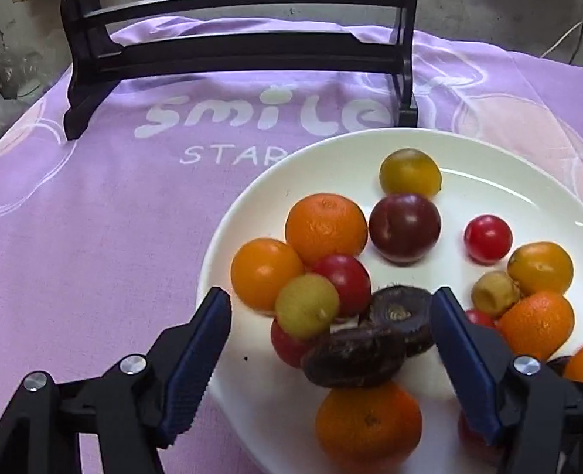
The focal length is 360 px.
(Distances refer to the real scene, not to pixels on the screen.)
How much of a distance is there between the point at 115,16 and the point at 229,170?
224 mm

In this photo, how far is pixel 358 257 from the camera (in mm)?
213

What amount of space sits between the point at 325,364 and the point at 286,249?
0.204 feet

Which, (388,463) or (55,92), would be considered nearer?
(388,463)

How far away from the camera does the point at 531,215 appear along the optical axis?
0.213m

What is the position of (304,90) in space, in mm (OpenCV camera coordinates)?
(11, -143, 333)

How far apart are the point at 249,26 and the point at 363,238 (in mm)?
368

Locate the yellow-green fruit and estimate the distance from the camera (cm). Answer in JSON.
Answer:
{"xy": [306, 305], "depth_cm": 14.0}

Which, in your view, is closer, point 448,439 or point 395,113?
point 448,439

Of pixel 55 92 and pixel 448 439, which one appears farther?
pixel 55 92

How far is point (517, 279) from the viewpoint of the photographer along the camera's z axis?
17.2 cm

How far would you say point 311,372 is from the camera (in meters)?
0.135

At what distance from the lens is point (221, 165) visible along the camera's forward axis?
26.8 cm

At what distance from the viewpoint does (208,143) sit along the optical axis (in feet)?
0.934

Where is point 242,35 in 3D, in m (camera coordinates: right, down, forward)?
(-0.052, -0.193, 0.309)

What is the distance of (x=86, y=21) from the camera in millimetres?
289

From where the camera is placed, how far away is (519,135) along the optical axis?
272mm

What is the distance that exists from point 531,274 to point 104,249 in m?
0.267
